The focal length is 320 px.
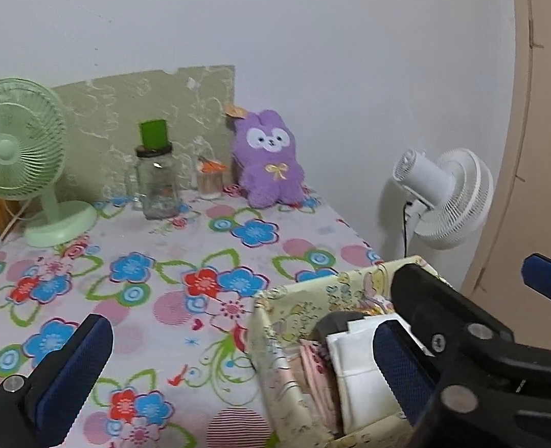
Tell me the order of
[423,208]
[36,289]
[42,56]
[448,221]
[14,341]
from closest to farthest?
1. [14,341]
2. [36,289]
3. [42,56]
4. [448,221]
5. [423,208]

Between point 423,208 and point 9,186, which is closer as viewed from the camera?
point 9,186

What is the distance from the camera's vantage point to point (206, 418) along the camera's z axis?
0.828 feet

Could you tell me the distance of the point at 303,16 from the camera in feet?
2.022

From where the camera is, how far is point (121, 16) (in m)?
0.493

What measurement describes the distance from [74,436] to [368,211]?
35.76 inches

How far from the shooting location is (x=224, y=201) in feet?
2.170

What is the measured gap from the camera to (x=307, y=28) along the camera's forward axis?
0.633 metres

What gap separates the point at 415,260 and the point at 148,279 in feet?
1.170

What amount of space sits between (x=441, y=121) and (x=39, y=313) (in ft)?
3.664

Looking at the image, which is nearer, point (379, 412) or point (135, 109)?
point (379, 412)

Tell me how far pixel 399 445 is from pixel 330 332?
0.440ft

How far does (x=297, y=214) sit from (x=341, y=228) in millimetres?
97

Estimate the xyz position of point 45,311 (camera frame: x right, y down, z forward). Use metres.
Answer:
(-0.320, 0.124, 0.344)

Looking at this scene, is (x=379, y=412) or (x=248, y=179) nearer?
(x=379, y=412)

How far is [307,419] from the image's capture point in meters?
0.169

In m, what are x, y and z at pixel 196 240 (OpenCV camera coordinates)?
(-0.135, 0.028, 0.525)

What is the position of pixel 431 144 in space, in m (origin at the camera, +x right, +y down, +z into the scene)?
(0.505, -0.251, 0.903)

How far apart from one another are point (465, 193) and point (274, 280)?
0.562m

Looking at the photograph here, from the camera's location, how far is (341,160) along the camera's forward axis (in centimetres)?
82.6

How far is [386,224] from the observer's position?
3.254ft

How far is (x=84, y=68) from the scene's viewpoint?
517mm

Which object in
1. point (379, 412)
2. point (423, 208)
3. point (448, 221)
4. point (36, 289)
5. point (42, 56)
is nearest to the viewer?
point (379, 412)
